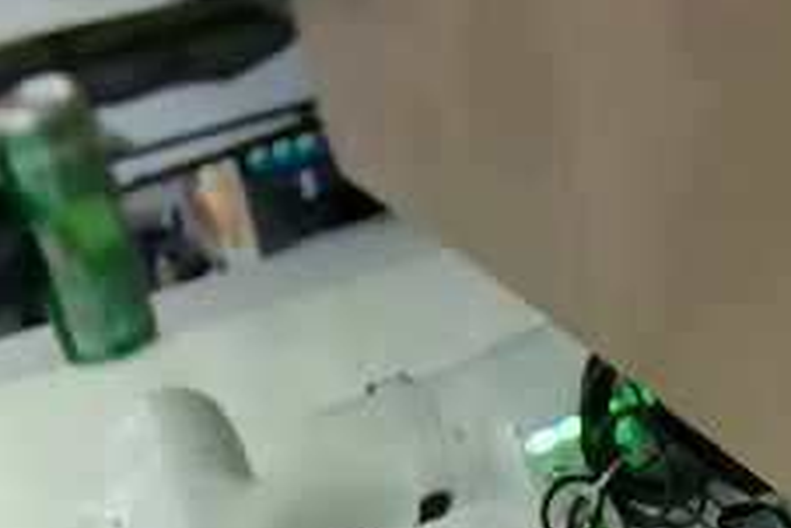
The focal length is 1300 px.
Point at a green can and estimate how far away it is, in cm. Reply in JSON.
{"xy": [57, 180], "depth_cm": 58.2}
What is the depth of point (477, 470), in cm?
88.3
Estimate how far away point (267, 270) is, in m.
1.757
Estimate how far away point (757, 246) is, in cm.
41.0
